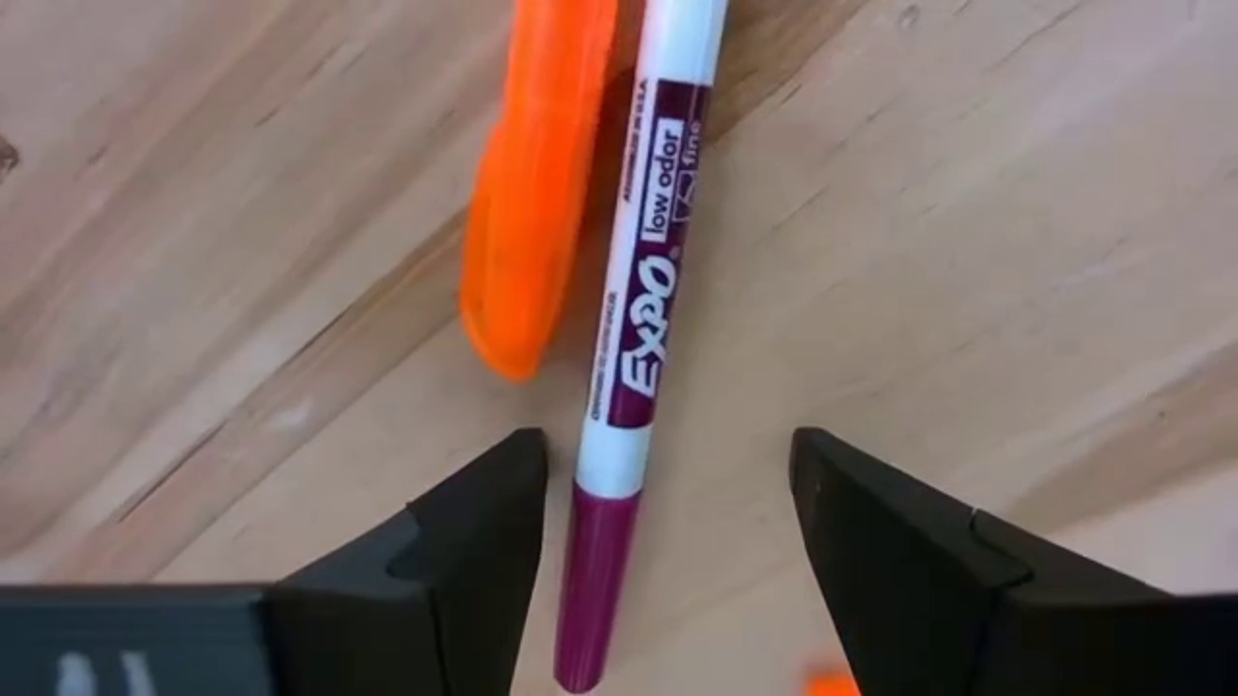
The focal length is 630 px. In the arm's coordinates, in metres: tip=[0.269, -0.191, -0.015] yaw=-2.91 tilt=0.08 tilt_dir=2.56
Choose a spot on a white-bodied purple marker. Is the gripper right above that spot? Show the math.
White-bodied purple marker: at (681, 39)
Where the gripper would land: (681, 462)
Offset right in the image ≈ -0.004 m
Offset up in the image ≈ 0.066 m
Image right, in the arm's axes = (cos(yaw), sin(yaw)) = (cos(-2.91), sin(-2.91)) = (-0.973, -0.230)
Image up, in the arm's axes = (-sin(yaw), cos(yaw)) = (0.230, -0.973)
Move = offset right * image right + offset up * image up = -0.004 * (-0.973, -0.230) + 0.066 * (0.230, -0.973) = (0.019, -0.063) m
New position = tip + move = (0.269, -0.191) + (0.019, -0.063) = (0.288, -0.254) m
Distance to move = sqrt(0.019^2 + (-0.063)^2) = 0.066 m
Lined up (within 0.02 m)? 0.066 >= 0.02, so no
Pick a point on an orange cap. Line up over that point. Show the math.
Orange cap: at (527, 213)
Where the gripper would land: (681, 462)
Offset right in the image ≈ -0.022 m
Offset up in the image ≈ 0.047 m
Image right, in the arm's axes = (cos(yaw), sin(yaw)) = (cos(-2.91), sin(-2.91)) = (-0.973, -0.230)
Image up, in the arm's axes = (-sin(yaw), cos(yaw)) = (0.230, -0.973)
Move = offset right * image right + offset up * image up = -0.022 * (-0.973, -0.230) + 0.047 * (0.230, -0.973) = (0.032, -0.041) m
New position = tip + move = (0.269, -0.191) + (0.032, -0.041) = (0.301, -0.232) m
Distance to move = sqrt(0.032^2 + (-0.041)^2) = 0.052 m
Lined up before moving (within 0.02 m)? 0.052 >= 0.02, so no
